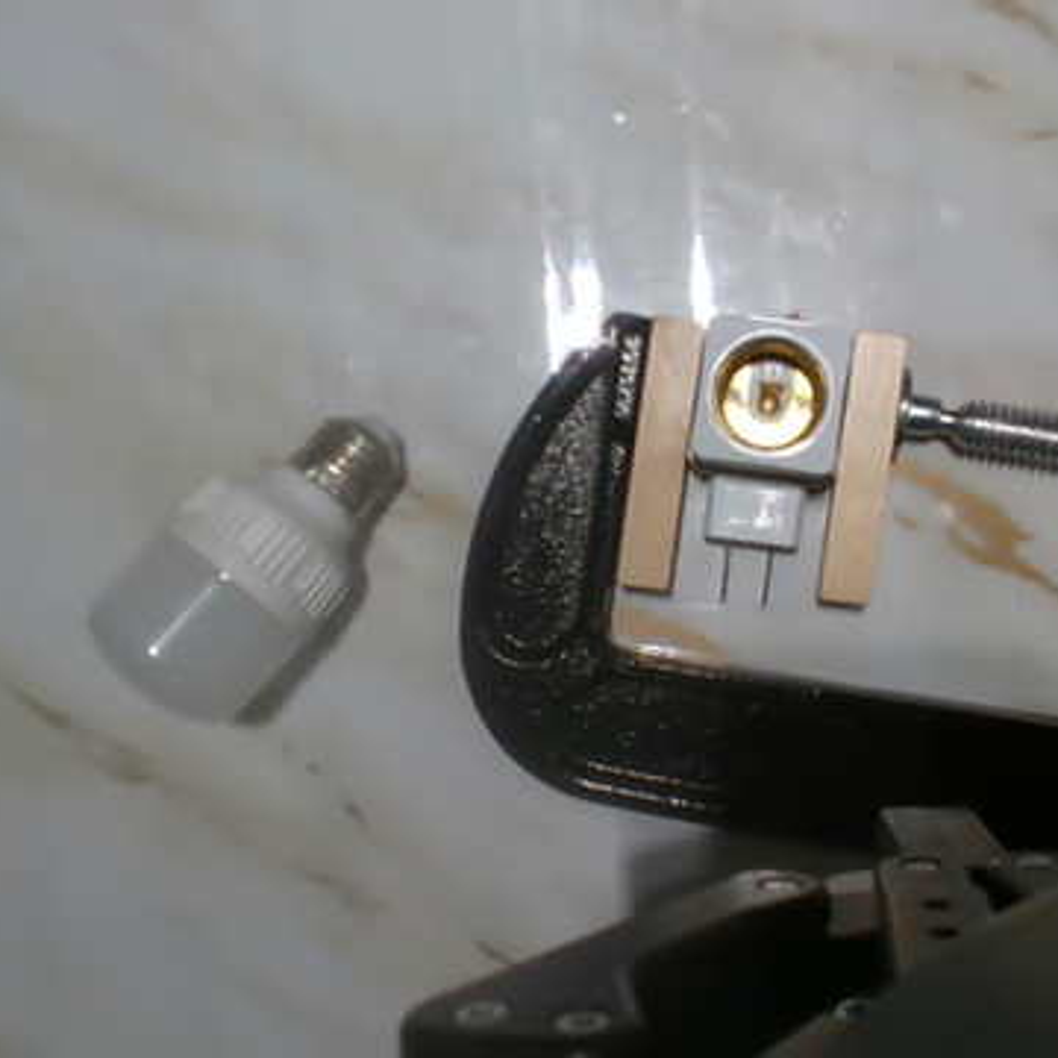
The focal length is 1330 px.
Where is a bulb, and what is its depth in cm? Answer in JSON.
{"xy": [242, 577], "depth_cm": 34.3}
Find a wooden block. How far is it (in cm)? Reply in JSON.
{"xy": [671, 365], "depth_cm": 36.3}
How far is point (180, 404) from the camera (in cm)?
38.9
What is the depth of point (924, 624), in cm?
38.9
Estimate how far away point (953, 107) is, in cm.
38.6
